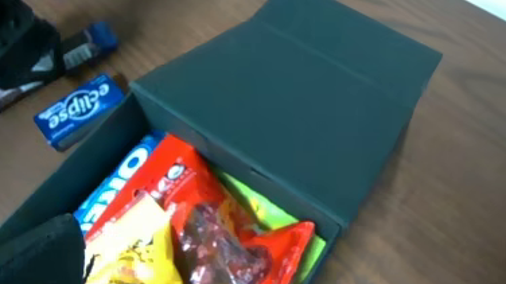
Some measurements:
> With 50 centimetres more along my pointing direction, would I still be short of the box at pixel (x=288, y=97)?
No.
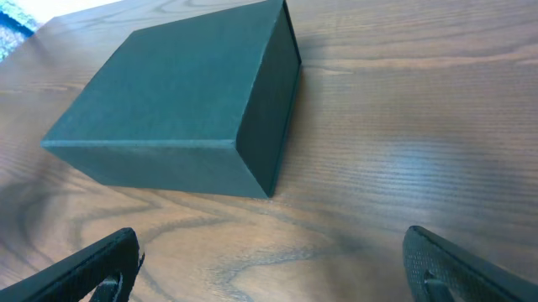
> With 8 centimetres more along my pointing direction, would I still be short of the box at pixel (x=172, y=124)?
Yes.
